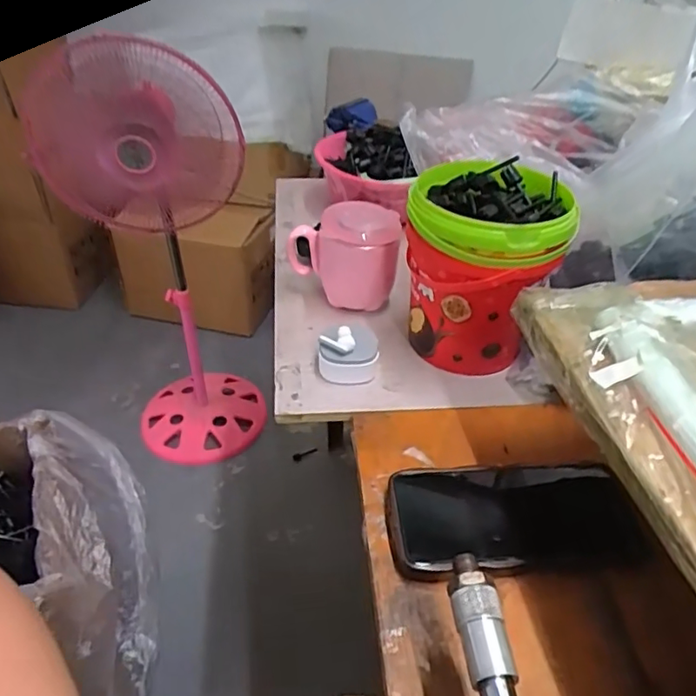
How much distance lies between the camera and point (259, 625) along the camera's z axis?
108.2 cm

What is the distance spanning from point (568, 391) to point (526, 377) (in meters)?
0.19

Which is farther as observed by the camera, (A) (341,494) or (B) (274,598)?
(A) (341,494)

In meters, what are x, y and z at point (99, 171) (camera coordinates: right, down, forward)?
(-0.450, -0.319, 1.030)

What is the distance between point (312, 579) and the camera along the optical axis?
112.3 centimetres

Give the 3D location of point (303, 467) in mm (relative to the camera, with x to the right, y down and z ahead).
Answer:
(-105, 281, 1335)

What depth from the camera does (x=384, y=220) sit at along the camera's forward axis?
0.56 meters

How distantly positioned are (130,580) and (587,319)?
0.79 metres

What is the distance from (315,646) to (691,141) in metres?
0.99

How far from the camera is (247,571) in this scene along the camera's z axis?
1149mm

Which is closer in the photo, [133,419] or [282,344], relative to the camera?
[282,344]

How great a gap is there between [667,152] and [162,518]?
1123 mm

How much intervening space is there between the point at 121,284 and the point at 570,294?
159.9 centimetres

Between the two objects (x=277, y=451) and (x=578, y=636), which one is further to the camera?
(x=277, y=451)

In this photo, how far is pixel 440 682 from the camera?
313 millimetres

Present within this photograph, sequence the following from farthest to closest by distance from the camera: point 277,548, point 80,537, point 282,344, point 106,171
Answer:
1. point 277,548
2. point 106,171
3. point 80,537
4. point 282,344

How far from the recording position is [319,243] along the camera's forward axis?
552mm

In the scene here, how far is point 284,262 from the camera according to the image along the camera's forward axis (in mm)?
663

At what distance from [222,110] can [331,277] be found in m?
0.51

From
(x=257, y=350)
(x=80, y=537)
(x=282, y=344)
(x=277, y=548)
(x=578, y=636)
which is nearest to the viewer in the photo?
(x=578, y=636)

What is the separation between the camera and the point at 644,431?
0.28 m

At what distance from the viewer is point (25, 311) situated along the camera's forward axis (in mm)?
1830

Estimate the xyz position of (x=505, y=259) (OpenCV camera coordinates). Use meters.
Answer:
(0.118, -0.066, 0.424)
